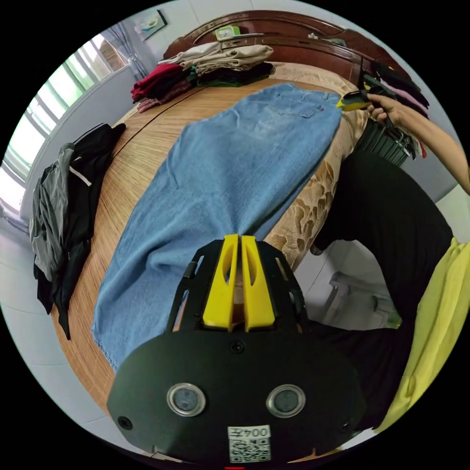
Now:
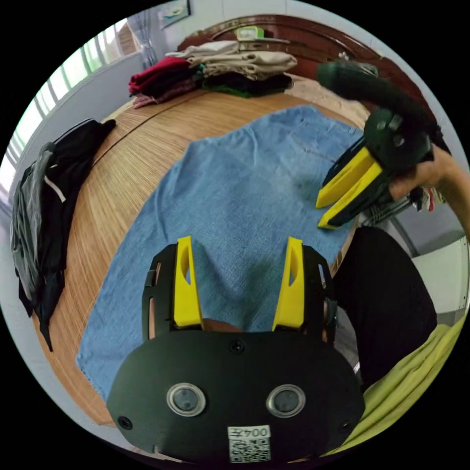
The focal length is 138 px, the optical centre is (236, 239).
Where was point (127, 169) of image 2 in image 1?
[149, 147]
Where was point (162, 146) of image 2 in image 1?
[177, 127]
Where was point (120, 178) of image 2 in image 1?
[144, 154]
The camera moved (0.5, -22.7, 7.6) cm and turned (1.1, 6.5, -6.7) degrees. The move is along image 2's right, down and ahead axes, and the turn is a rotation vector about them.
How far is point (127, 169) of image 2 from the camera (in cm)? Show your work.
Match in image 1: (149, 147)
Lens distortion: too large to triangulate
Depth ~ 42.2 cm
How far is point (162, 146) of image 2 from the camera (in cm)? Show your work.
Match in image 1: (177, 127)
Lens distortion: too large to triangulate
Depth ~ 44.6 cm
